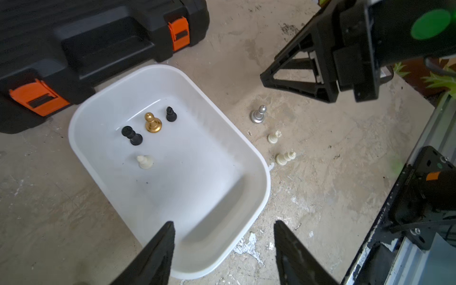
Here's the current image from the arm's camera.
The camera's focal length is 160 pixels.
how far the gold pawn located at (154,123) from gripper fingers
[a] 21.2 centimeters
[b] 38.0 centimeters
a
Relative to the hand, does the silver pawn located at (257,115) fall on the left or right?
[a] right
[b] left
a
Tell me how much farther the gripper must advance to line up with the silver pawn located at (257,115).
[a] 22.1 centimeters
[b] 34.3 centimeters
a
